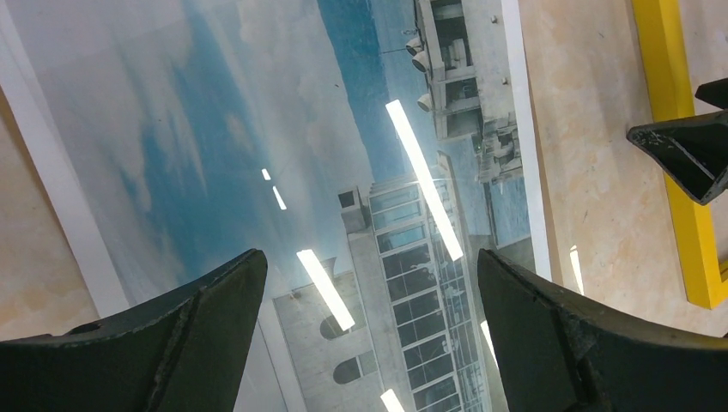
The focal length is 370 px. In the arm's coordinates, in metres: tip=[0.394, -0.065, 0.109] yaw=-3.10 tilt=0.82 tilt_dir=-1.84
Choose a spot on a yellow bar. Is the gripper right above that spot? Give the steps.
Yellow bar: at (696, 261)
Where the gripper would land: (326, 223)
Gap right in the picture ≈ 0.356 m
Gap up in the picture ≈ -0.053 m
Picture right, in the arm's axes = (cos(yaw), sin(yaw)) = (cos(-3.10), sin(-3.10)) = (-0.999, -0.042)
Picture up, in the arm's axes = (-sin(yaw), cos(yaw)) = (0.042, -0.999)
Move = gap right * picture right + gap up * picture up = 0.356 * (-0.999, -0.042) + (-0.053) * (0.042, -0.999) = (-0.358, 0.038) m
Target = tip + move = (0.394, -0.065) + (-0.358, 0.038) = (0.036, -0.027) m
Length of the move = sqrt((-0.358)^2 + 0.038^2) = 0.360 m
Lined up (within 0.02 m)? 0.360 >= 0.02, so no
